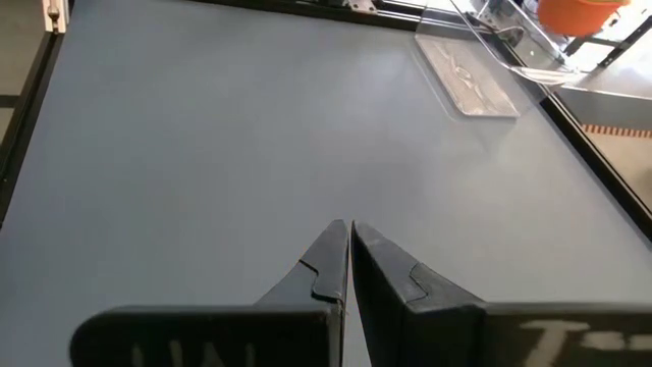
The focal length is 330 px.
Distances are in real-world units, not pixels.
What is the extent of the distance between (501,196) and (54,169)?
0.486m

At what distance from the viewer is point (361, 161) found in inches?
15.64

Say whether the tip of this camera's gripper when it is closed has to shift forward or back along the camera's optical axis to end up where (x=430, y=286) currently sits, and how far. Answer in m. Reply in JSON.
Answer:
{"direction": "back", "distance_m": 0.043}

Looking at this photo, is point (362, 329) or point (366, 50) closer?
point (362, 329)

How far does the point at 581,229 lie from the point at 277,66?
0.453 m

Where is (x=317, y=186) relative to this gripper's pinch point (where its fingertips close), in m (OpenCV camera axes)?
(-0.015, -0.016, 0.251)

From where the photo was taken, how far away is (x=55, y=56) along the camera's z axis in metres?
0.363

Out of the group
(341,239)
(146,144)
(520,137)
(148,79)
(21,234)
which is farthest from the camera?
(520,137)

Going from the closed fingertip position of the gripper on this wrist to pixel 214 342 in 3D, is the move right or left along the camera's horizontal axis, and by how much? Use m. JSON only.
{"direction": "left", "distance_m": 0.022}

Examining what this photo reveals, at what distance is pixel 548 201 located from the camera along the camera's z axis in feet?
1.457

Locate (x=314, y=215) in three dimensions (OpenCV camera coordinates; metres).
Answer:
(-0.008, 0.032, 0.339)

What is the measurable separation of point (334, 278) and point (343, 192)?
0.297 m

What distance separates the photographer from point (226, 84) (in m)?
0.411

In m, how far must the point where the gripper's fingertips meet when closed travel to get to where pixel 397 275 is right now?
0.039

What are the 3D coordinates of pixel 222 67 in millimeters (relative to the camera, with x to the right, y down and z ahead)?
(-126, -147, 425)

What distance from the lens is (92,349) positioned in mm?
36

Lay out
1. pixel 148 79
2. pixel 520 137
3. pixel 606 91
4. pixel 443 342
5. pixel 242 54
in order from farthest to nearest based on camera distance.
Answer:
pixel 606 91 → pixel 520 137 → pixel 242 54 → pixel 148 79 → pixel 443 342

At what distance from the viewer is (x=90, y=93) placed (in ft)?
1.141

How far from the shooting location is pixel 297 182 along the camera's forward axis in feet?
1.168

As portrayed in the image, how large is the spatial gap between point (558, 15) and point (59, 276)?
0.573 m

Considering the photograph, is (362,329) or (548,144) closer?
(362,329)

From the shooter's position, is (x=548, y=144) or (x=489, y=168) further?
(x=548, y=144)

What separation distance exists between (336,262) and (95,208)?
0.937ft

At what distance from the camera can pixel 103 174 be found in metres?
0.302

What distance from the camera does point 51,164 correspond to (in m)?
0.294

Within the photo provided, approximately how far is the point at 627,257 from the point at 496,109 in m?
0.261

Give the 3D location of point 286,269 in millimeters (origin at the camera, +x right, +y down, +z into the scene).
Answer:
(-31, 77, 300)
